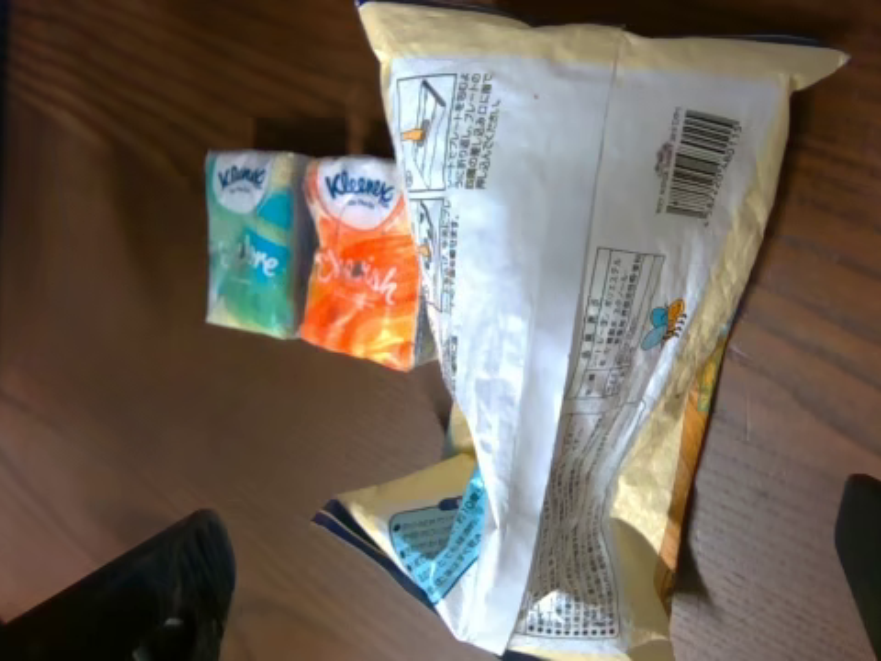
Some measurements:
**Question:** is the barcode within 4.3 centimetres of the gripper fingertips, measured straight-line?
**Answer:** no

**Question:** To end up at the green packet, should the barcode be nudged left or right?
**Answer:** left

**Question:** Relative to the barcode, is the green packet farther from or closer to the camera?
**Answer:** farther

